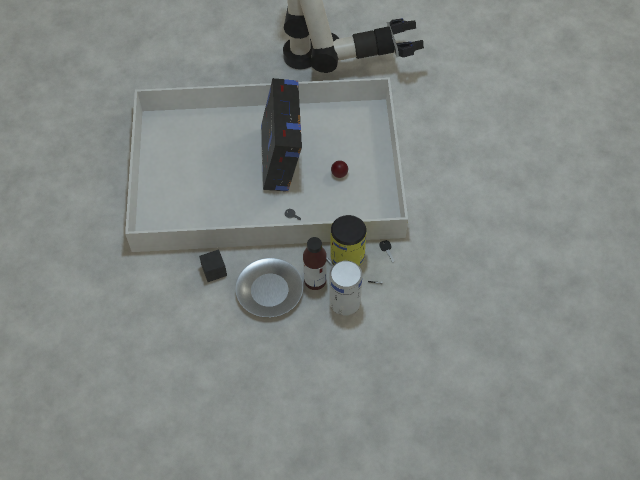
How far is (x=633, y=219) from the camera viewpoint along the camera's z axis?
2.001 m

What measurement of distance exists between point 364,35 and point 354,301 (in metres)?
0.674

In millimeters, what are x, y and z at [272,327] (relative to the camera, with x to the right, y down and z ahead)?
(-98, 181, 1867)

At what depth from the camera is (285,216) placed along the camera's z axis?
2008mm

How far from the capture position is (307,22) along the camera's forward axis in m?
2.077

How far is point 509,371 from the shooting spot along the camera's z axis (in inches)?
71.34

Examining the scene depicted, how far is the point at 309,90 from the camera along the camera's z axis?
2141 millimetres

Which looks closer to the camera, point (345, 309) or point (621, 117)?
point (345, 309)

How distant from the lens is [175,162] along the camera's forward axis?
2089mm

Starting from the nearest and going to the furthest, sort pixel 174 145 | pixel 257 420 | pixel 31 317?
1. pixel 257 420
2. pixel 31 317
3. pixel 174 145

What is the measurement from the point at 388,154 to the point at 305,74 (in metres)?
0.318

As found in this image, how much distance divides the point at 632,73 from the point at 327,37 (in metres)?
0.768

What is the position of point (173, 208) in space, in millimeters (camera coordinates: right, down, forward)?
(-329, -71, 2022)

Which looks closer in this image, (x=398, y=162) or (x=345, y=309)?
(x=345, y=309)

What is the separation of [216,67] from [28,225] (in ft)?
1.996

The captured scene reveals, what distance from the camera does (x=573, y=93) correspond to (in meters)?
2.195

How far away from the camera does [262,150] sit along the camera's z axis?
81.87 inches
